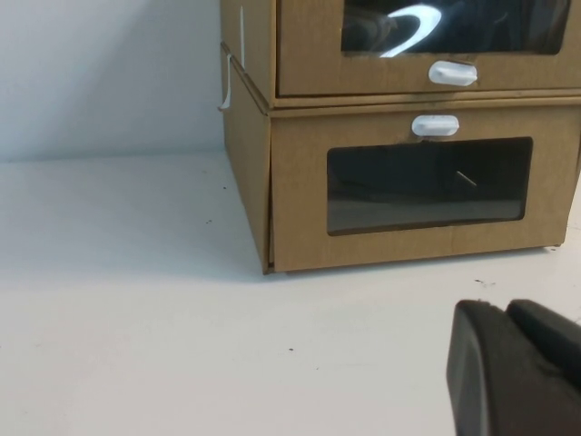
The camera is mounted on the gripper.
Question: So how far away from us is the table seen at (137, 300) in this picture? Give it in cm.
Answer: 43.6

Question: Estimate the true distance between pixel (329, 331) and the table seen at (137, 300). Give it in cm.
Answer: 15.4

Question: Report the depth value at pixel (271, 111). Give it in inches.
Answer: 16.1

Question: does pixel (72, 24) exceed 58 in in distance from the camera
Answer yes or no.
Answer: No

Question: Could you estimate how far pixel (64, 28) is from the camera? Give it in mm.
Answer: 654

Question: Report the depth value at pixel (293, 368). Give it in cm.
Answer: 37.0

